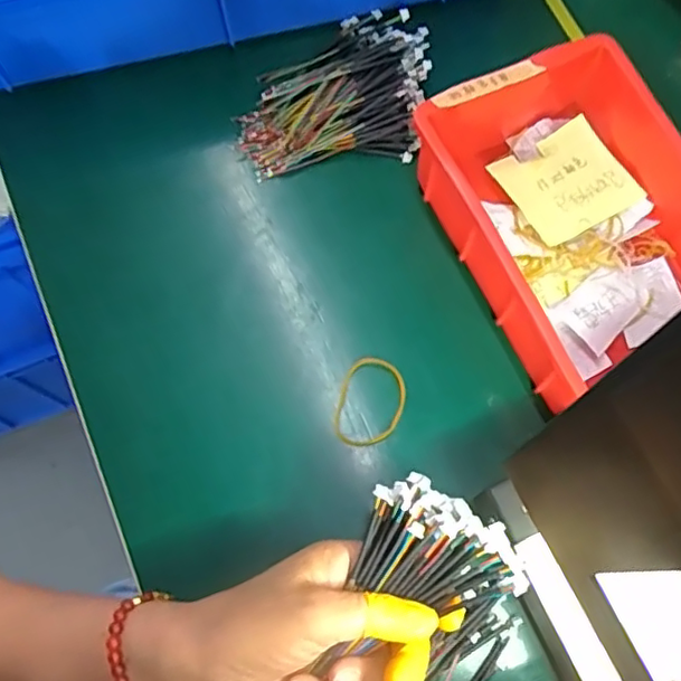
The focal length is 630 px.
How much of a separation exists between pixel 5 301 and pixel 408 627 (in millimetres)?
724

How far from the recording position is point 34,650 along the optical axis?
29.2cm

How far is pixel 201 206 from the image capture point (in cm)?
42.6

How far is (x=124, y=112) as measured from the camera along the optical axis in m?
0.46

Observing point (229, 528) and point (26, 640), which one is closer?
point (26, 640)

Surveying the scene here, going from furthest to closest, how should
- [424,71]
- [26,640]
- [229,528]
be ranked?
[424,71], [229,528], [26,640]

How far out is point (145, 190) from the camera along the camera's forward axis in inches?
17.08

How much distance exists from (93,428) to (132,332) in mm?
63

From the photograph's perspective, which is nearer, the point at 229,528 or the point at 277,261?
the point at 229,528

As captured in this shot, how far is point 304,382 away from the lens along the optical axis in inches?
14.89

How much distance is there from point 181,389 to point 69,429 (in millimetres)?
902

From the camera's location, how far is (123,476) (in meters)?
0.36

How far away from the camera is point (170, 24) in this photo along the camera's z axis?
1.451 ft

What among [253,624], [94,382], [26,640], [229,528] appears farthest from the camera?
[94,382]

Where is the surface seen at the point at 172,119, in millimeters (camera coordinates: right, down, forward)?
(-114, -149, 454)

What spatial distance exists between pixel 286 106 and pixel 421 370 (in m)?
0.21

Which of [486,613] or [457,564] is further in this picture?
[486,613]

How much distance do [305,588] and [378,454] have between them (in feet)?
0.36

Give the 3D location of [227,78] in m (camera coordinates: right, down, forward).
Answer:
(-0.078, -0.180, 0.463)

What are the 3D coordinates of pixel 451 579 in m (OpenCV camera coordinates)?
(0.050, 0.108, 0.271)

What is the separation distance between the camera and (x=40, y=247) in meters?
0.41

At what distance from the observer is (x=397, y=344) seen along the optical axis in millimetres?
380

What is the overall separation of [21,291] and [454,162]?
0.62 meters
